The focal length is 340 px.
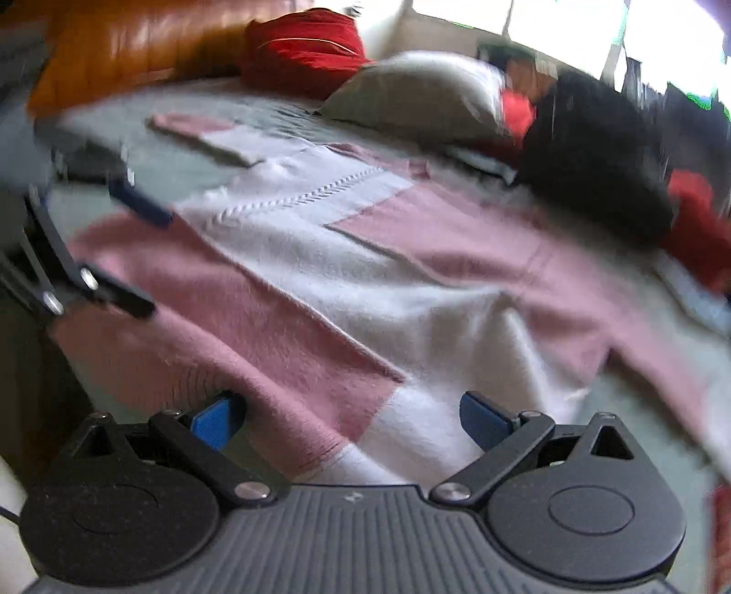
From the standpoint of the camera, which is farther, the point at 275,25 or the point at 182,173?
the point at 275,25

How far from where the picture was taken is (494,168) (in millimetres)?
599

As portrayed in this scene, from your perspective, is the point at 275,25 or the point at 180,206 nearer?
the point at 180,206

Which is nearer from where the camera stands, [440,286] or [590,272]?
[440,286]

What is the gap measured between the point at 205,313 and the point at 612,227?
0.716 meters

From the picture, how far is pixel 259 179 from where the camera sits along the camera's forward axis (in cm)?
36.7

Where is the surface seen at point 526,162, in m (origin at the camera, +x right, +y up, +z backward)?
(0.348, 0.303, -0.569)

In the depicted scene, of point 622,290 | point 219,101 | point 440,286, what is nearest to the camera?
point 440,286

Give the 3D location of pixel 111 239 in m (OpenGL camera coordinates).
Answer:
(-0.219, 0.068, -0.246)

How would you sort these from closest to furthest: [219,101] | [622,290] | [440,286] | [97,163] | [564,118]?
[97,163] → [440,286] → [622,290] → [564,118] → [219,101]

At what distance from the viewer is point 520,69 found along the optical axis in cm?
129.8

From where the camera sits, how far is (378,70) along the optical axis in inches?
27.21

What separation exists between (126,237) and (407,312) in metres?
0.252

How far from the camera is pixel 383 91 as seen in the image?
661mm

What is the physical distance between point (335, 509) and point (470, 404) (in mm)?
86

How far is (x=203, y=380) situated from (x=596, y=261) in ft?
1.542

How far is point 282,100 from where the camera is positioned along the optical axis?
0.801 meters

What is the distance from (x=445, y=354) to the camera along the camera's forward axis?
8.65 inches

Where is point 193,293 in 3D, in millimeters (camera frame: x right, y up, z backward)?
(-115, 15, -225)

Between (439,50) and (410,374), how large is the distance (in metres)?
2.683

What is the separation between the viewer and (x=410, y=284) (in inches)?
10.45

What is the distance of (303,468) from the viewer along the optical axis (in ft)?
0.406

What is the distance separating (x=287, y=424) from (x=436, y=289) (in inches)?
7.06
